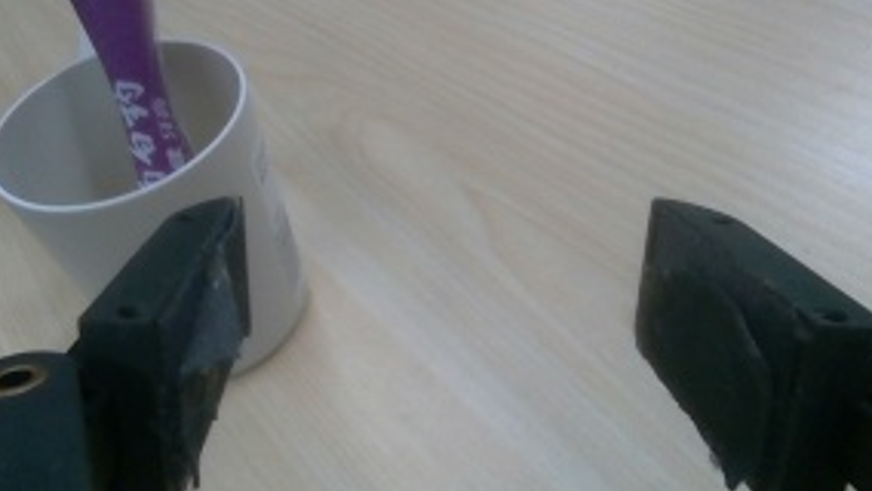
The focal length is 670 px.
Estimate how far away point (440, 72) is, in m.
0.35
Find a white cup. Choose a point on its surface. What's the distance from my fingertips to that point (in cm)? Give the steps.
Where the fingertips would meet: at (435, 235), depth: about 11.2 cm
White cup: at (59, 173), depth: about 21.7 cm
Forward = object depth - fingertip depth = 21.7 - 11.2 = 10.5 cm
Right of the fingertips: about -11.4 cm
Down from the fingertips: about -1.4 cm
Distance = sqrt(forward^2 + right^2 + down^2) = sqrt(10.5^2 + (-11.4)^2 + (-1.4)^2) = 15.6 cm
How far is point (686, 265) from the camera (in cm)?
8.8
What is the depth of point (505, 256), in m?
0.26
